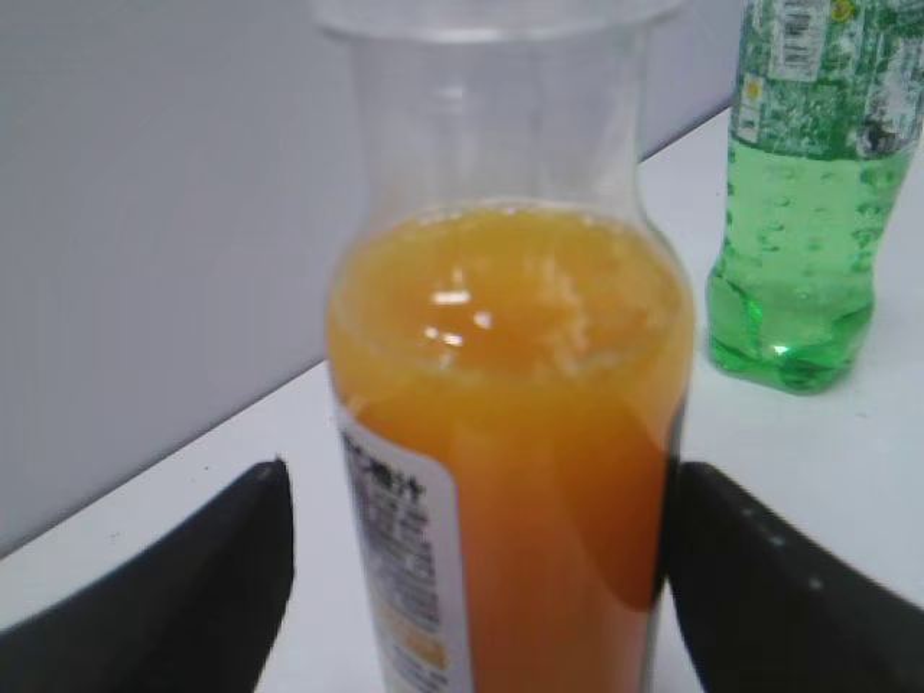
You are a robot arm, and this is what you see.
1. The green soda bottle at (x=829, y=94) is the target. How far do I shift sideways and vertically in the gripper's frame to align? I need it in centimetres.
Move the gripper 10.9 centimetres right and 6.2 centimetres up.
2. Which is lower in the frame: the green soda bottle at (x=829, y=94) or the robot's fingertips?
In the frame, the robot's fingertips appear lower than the green soda bottle at (x=829, y=94).
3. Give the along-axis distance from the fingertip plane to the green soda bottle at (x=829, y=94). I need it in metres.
About 0.132 metres.
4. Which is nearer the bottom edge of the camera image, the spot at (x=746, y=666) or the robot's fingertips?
The spot at (x=746, y=666) is closer to the bottom edge than the robot's fingertips.
